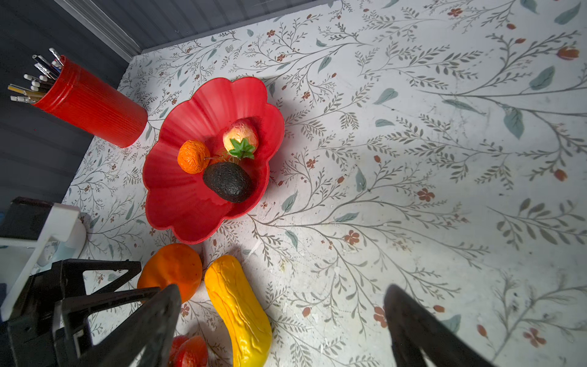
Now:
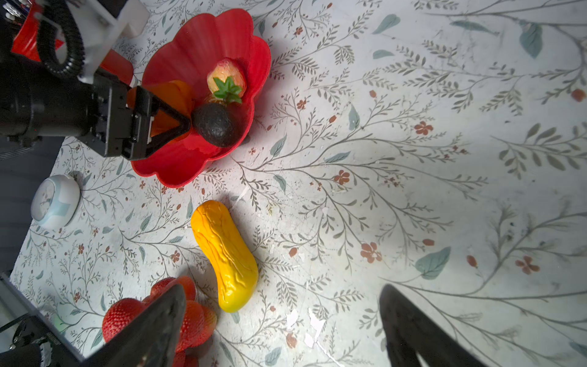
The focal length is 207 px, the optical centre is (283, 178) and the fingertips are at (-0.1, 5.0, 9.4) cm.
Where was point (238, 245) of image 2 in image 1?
[252, 304]
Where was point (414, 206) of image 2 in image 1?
[422, 271]
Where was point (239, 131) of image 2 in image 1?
[253, 187]
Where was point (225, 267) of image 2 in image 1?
[241, 331]
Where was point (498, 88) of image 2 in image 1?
[490, 163]
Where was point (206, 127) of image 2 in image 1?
[222, 186]
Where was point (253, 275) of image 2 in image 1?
[268, 337]
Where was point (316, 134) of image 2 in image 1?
[325, 192]
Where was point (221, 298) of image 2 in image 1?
[236, 365]
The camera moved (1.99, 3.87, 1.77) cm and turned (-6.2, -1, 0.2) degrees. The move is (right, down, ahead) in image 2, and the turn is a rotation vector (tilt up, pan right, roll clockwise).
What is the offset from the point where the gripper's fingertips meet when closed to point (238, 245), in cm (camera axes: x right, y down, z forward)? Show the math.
Same point in image 1: (252, 304)
Lens distortion: small, but non-square pixels can throw off triangulation
Estimated depth ≈ 23.1 cm
Right of the camera ≈ -5.0 cm
Down from the camera ≈ 7.0 cm
From the fingertips = (right, down, depth) − fingertips = (-5.0, 7.0, 23.1) − (-0.1, 5.0, 9.4) = (-4.9, 2.0, 13.7) cm
Between the fingers? no
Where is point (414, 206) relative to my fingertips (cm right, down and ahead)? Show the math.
Same point in image 1: (422, 271)
Lens distortion: small, but non-square pixels can throw off triangulation
Estimated depth ≈ 19.3 cm
Right of the camera = (x − centre x) × depth ÷ focal length = (414 − 283) × 19.3 ÷ 207 = 12.2 cm
Down from the camera = (y − centre y) × depth ÷ focal length = (206 − 178) × 19.3 ÷ 207 = 2.6 cm
From the fingertips = (right, down, depth) − fingertips = (12.2, 2.6, 19.3) − (-0.1, 5.0, 9.4) = (12.3, -2.4, 9.9) cm
Between the fingers? no
